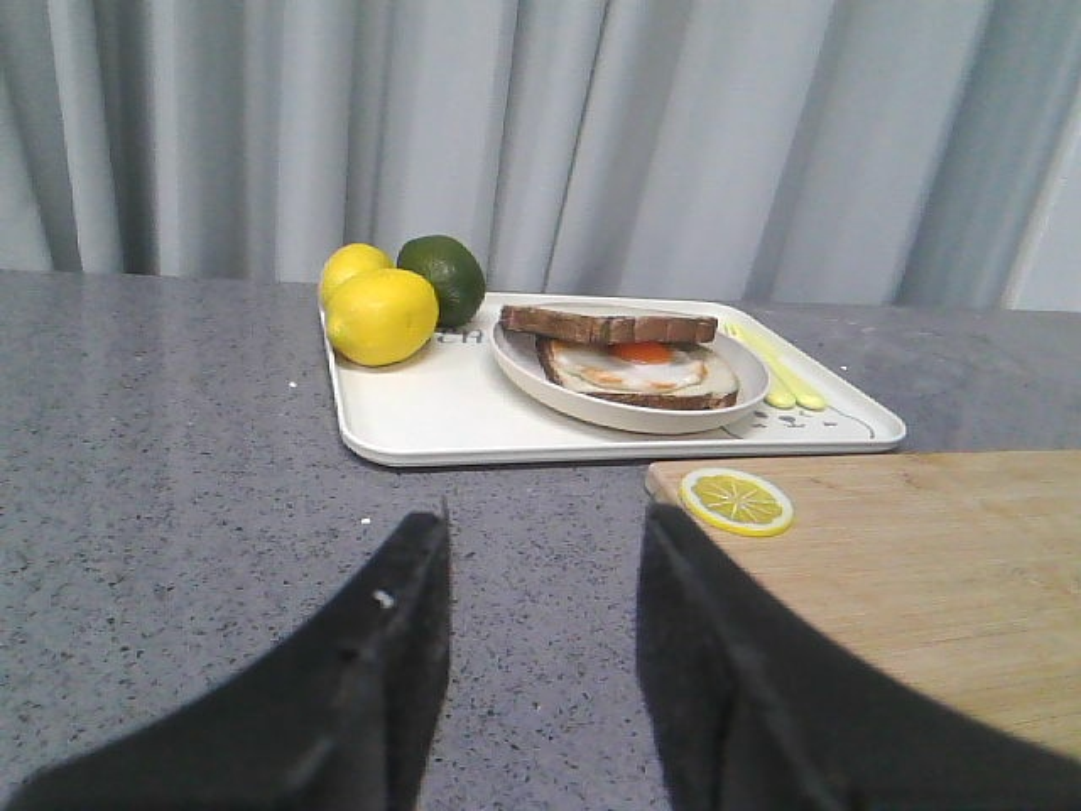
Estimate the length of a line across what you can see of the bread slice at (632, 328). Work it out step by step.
Physical size ≈ 15.5 cm
Opposite edges: (500, 321), (716, 334)
Size in the image = √((716 − 500)² + (334 − 321)²) = 216 px
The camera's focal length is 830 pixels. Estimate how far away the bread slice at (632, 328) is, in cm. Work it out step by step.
Depth = focal length × physical size / size in the image = 830 × 15.5 / 216 = 59.6 cm
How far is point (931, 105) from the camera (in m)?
0.842
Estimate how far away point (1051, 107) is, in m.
0.890
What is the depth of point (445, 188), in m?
0.722
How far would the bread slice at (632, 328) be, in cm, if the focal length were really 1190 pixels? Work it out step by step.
Depth = focal length × physical size / size in the image = 1190 × 15.5 / 216 = 85.4 cm
